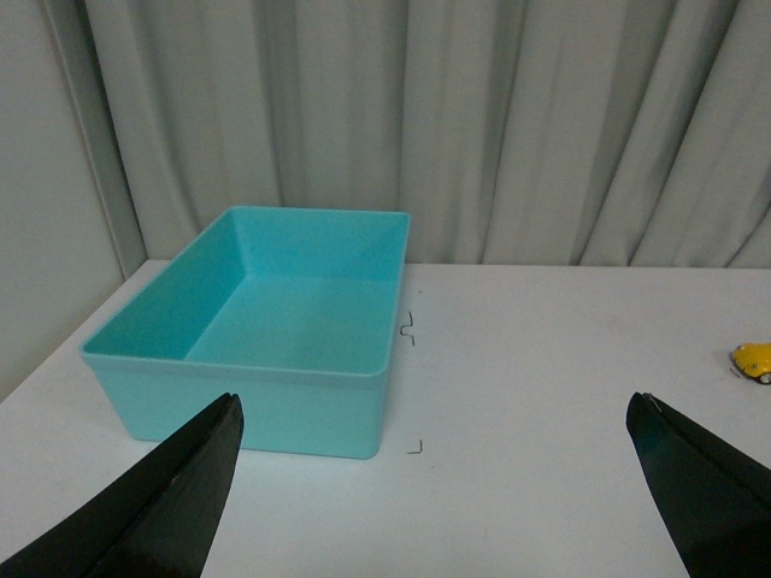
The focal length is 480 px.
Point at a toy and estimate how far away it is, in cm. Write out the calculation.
Location: (752, 359)
Opposite edges: (750, 343), (750, 378)
Apparent span = 378 - 343 = 35 px
Actual span ≈ 3.8 cm
Distance = focal length * actual span / apparent span = 480 * 3.8 / 35 = 52.1 cm
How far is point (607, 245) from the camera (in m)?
0.646
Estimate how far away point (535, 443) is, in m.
0.421
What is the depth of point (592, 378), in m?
0.499
